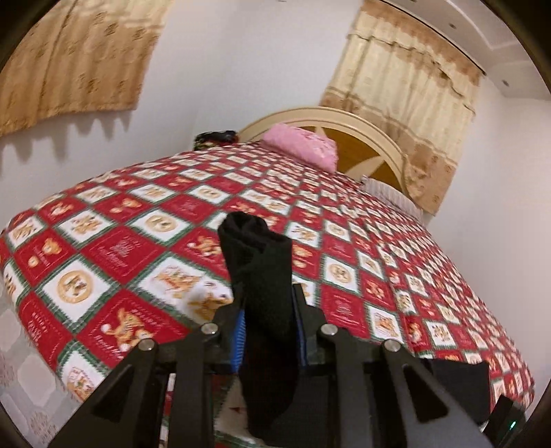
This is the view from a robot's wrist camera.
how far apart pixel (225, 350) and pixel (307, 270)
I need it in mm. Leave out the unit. 324
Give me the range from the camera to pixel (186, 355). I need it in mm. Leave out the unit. 60
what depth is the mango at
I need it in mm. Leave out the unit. No mango in view.
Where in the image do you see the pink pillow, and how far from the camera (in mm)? (303, 145), 1383 millimetres
